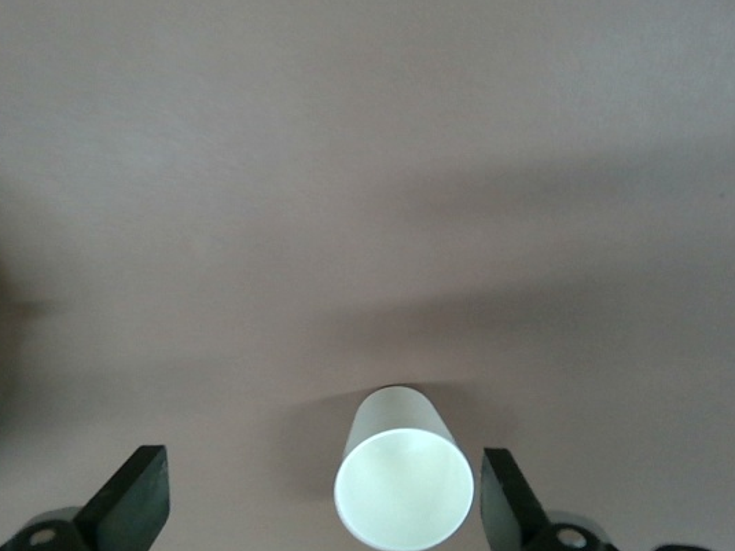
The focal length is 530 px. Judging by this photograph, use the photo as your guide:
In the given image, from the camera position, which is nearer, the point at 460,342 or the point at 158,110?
the point at 158,110

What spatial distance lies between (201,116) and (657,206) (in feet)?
0.980

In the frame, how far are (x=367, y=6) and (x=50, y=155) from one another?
221mm

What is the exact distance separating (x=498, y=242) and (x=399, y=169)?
0.265 ft

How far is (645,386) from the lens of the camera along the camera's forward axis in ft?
1.229

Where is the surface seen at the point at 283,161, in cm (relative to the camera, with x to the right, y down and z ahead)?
(-5.3, -7.3, 33.8)

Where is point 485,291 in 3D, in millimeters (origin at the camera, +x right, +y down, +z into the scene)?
(79, 11, 358)

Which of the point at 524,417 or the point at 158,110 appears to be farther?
the point at 524,417

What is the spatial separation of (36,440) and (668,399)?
0.451 m

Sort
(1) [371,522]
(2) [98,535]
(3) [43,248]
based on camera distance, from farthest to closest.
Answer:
(3) [43,248]
(1) [371,522]
(2) [98,535]

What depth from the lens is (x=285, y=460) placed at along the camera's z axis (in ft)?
1.253

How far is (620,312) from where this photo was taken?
36.3 cm

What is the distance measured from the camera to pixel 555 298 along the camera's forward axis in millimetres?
360

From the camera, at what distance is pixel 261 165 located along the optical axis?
33.8 cm

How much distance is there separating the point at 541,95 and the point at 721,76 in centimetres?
11.2

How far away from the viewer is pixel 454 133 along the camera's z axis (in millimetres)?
336

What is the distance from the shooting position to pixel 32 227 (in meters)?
0.343

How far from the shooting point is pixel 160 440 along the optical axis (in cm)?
37.7

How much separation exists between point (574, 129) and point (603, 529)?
11.48 inches

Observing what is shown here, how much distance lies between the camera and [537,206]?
0.347 m

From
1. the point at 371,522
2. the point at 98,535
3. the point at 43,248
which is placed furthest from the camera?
the point at 43,248

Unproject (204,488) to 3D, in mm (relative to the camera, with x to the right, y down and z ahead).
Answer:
(-120, 156, 386)

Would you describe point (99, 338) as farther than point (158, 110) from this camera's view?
Yes
